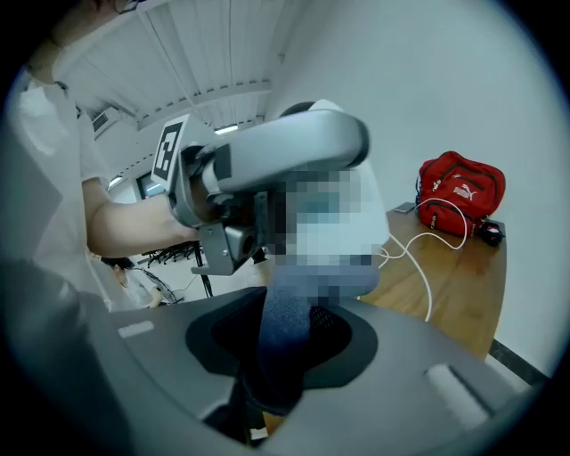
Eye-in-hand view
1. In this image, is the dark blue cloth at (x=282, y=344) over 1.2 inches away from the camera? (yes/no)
Yes
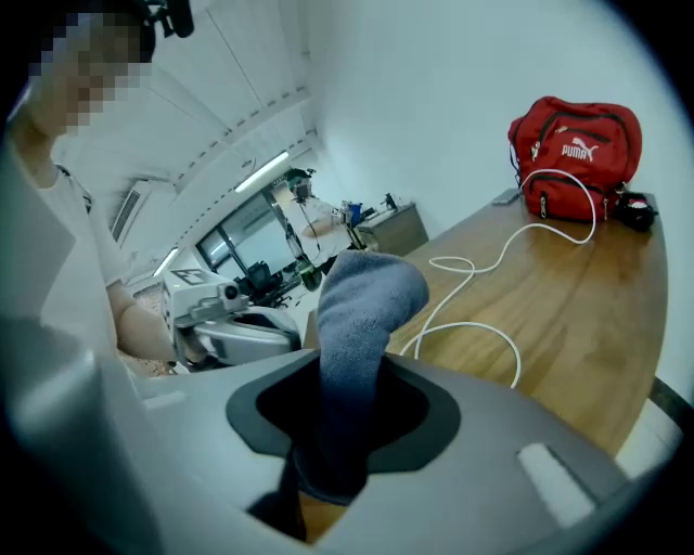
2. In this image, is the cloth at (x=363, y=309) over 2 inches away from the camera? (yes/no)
Yes
